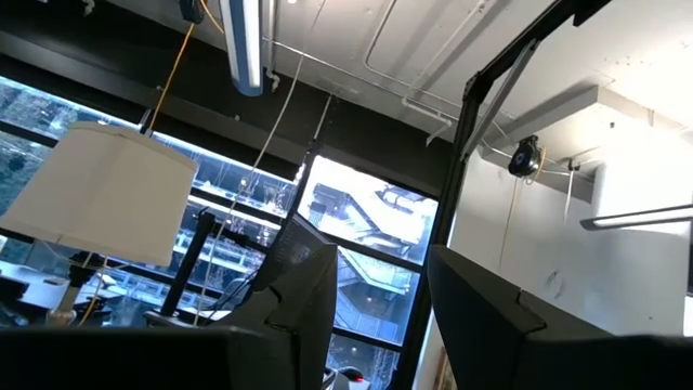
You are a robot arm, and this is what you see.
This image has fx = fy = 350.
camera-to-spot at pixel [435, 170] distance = 12.9 ft.
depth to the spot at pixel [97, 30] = 10.8 ft.
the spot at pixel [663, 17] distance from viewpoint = 6.9 ft.
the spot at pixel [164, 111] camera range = 11.0 ft.
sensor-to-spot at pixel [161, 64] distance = 11.1 ft.
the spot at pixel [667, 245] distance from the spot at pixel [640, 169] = 2.3 ft.
